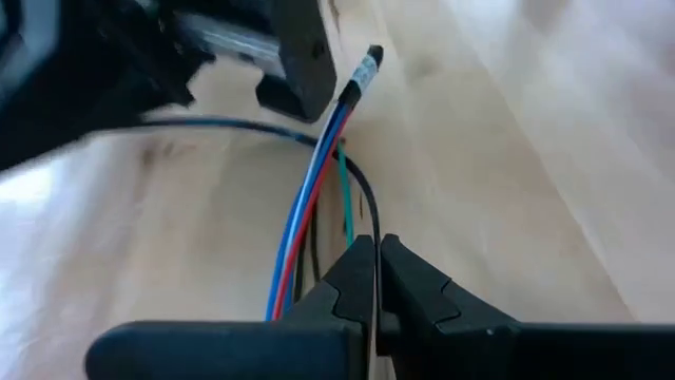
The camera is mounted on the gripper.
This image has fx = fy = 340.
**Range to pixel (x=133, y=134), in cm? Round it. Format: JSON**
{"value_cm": 19}

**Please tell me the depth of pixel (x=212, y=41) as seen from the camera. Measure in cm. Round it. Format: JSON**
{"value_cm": 11}

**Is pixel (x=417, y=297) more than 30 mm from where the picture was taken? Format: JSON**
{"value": true}

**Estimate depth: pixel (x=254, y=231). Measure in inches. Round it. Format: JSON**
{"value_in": 6}

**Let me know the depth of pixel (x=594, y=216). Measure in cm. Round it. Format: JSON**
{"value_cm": 13}

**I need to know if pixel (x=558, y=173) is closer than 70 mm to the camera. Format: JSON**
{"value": false}

